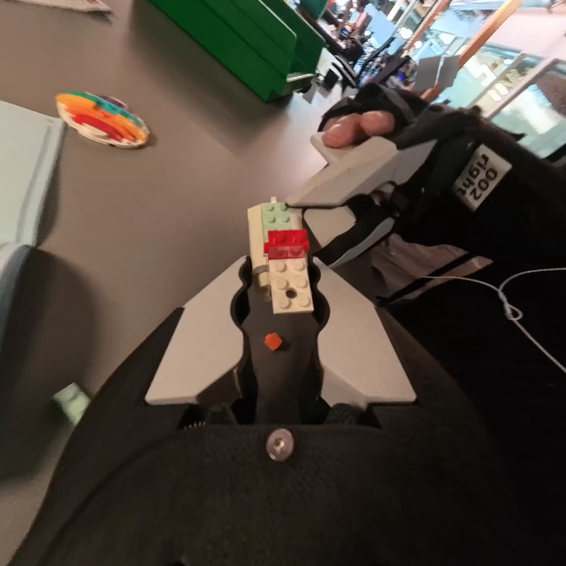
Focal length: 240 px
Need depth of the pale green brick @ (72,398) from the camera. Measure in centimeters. Approx. 11.4 cm
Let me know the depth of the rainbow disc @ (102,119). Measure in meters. Approx. 0.200 m
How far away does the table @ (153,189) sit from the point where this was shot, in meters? Approx. 0.204 m
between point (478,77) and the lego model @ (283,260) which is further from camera Point (478,77)
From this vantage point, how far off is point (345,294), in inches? Approx. 4.0 in
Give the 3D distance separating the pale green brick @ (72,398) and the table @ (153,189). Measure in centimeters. Approx. 16.3 cm
